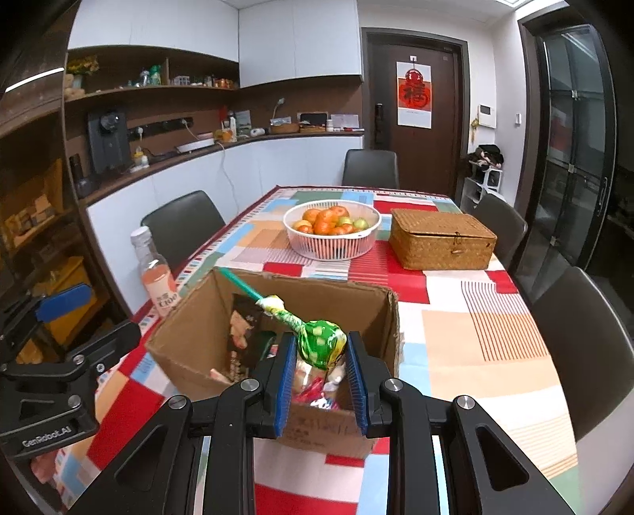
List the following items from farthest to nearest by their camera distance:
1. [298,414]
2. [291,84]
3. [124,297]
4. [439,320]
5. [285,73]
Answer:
[291,84] → [285,73] → [124,297] → [439,320] → [298,414]

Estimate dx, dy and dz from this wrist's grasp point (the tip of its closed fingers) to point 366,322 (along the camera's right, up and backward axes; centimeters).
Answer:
(5.3, -2.2, -15.4)

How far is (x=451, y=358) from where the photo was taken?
1.092ft

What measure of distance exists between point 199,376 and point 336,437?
124mm

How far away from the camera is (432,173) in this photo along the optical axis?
2.12 meters

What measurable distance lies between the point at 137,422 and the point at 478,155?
8.189ft

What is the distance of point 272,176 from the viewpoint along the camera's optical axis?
199.3 cm

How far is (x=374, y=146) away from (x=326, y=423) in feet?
7.86

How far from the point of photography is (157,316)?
431mm

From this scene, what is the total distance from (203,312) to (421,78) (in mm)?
2514

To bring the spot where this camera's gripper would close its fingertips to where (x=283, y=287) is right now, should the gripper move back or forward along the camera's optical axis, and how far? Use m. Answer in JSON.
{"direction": "forward", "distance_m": 0.156}

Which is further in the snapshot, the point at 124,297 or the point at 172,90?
the point at 172,90

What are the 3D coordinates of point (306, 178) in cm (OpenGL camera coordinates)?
(-11.6, 79.8, -195.1)

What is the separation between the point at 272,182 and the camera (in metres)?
2.02

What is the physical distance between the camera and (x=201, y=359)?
0.917 ft

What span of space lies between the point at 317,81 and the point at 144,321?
7.246 feet

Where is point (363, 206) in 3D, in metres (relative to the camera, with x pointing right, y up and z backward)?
(0.127, 0.195, -0.694)

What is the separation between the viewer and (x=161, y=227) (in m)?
0.76

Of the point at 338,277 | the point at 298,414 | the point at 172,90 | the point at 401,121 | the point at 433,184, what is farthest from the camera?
the point at 433,184

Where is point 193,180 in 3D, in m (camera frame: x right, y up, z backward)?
(-0.728, 0.533, -1.198)

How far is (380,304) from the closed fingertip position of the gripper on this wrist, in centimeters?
15.0

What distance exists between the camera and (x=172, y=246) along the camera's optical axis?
0.80 m

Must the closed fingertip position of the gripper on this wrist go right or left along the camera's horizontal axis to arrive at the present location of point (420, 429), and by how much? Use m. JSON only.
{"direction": "right", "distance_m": 0.027}

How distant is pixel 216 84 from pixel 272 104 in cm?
57.3

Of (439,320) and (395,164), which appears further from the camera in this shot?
(395,164)

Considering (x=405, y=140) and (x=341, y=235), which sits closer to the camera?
(x=341, y=235)

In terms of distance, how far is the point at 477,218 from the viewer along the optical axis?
2.621 ft
